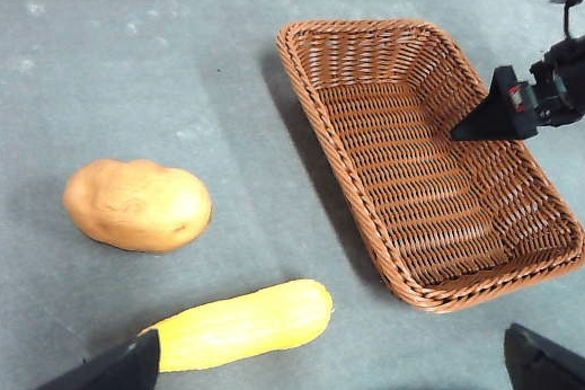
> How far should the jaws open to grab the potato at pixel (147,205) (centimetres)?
6.2 cm.
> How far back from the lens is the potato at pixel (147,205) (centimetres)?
33.2 cm.
